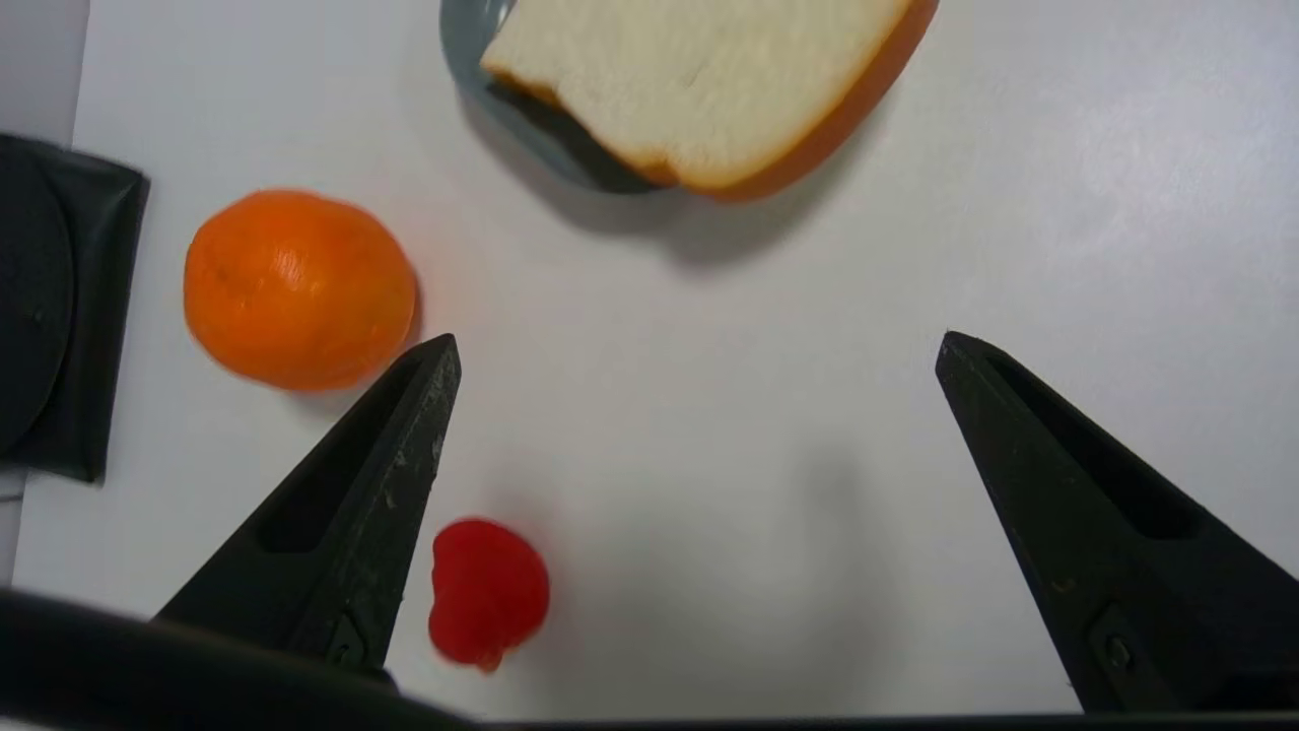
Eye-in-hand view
- Check whether the width of the small red toy at (x=487, y=594) is under 20 mm. True or false?
- false
- Guess how far the small red toy at (x=487, y=594) is from the lens.
- 226 mm
